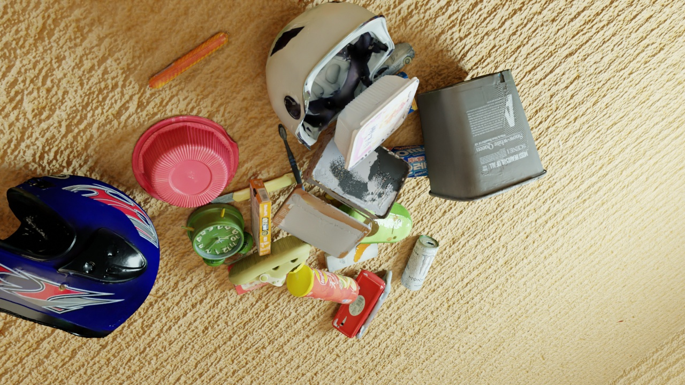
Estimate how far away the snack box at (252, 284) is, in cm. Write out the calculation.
Endpoints: (237, 294), (268, 282)
Physical size ≈ 7.5 cm
Size in the image = √((268 - 237)² + (294 - 282)²) = 33 px
Focal length ≈ 490 px
Distance = focal length × physical size / size in the image = 490 × 7.5 / 33 = 111.4 cm
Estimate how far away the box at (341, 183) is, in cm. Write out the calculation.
Endpoints: (285, 144), (396, 200)
Physical size ≈ 24.6 cm
Size in the image = √((396 - 285)² + (200 - 144)²) = 124 px
Distance = focal length × physical size / size in the image = 490 × 24.6 / 124 = 97.2 cm
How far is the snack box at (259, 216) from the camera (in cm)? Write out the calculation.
Endpoints: (259, 178), (262, 255)
Physical size ≈ 15.7 cm
Size in the image = √((262 - 259)² + (255 - 178)²) = 77 px
Distance = focal length × physical size / size in the image = 490 × 15.7 / 77 = 99.9 cm
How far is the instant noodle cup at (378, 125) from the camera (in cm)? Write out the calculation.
Endpoints: (338, 148), (416, 77)
Physical size ≈ 18.9 cm
Size in the image = √((416 - 338)² + (148 - 77)²) = 105 px
Distance = focal length × physical size / size in the image = 490 × 18.9 / 105 = 88.2 cm
